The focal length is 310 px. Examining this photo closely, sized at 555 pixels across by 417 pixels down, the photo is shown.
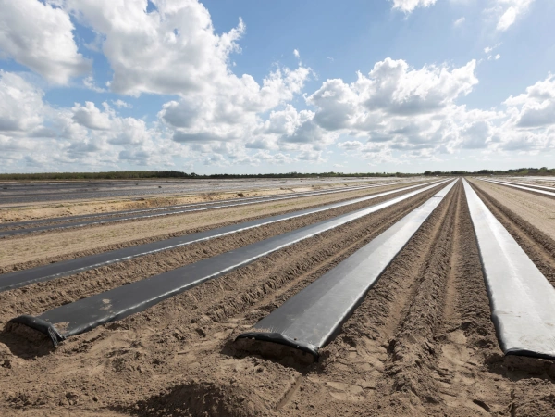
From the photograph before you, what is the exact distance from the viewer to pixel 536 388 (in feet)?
7.09

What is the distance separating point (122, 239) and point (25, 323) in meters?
4.68

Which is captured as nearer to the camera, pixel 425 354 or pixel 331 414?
pixel 331 414

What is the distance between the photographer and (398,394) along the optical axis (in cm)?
228

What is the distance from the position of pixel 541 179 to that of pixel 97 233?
224ft

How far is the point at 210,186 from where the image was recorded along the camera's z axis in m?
35.5

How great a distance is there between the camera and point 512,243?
6723mm

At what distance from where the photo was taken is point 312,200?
723 inches

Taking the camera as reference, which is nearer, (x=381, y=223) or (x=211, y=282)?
(x=211, y=282)

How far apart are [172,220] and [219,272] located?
22.1ft

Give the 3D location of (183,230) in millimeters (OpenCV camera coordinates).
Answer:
(-2626, 626, 9054)

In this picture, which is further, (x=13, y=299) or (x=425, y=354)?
(x=13, y=299)

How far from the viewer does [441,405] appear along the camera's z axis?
2.18 m

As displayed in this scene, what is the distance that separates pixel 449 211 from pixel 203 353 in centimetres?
1317

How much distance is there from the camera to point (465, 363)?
2.70 metres

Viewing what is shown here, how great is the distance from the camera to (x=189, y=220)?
1118 centimetres

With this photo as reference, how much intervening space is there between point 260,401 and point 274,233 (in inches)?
256

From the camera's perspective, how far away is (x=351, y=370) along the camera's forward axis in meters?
2.65

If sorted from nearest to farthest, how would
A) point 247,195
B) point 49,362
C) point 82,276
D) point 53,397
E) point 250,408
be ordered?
point 250,408 → point 53,397 → point 49,362 → point 82,276 → point 247,195

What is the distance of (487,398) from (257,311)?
8.09 feet

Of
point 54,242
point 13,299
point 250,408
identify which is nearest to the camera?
point 250,408

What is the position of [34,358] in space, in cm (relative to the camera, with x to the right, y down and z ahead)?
(-226, 140, 309)

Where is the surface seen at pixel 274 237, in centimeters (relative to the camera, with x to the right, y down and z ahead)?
(-6, 73, 780)
